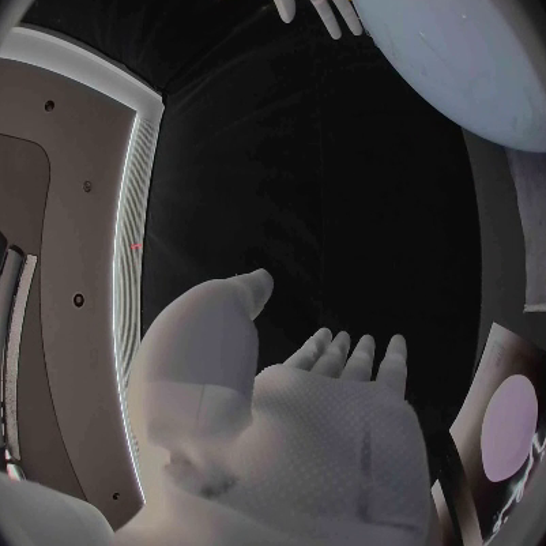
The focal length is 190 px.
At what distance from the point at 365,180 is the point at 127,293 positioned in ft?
4.833

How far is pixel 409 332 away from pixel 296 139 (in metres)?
0.644

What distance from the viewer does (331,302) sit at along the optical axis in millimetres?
560

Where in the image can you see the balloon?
(458, 30)

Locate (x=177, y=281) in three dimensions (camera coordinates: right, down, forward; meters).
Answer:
(-0.525, 0.036, 0.937)

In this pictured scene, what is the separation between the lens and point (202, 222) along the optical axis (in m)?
0.849

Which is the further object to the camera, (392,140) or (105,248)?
(105,248)

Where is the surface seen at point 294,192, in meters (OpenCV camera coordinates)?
(0.078, -0.226, 0.627)

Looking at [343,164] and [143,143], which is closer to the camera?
[343,164]

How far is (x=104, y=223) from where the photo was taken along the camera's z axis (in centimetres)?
88.2

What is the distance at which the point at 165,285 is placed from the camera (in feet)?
3.263

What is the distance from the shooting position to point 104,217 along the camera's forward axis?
87.8 cm

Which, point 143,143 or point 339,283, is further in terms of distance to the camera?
point 143,143

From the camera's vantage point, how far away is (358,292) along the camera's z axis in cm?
52.1

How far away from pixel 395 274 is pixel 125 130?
1.658 metres

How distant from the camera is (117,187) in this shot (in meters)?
0.933

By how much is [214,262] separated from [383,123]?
795 mm

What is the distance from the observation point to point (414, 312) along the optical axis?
0.438 m
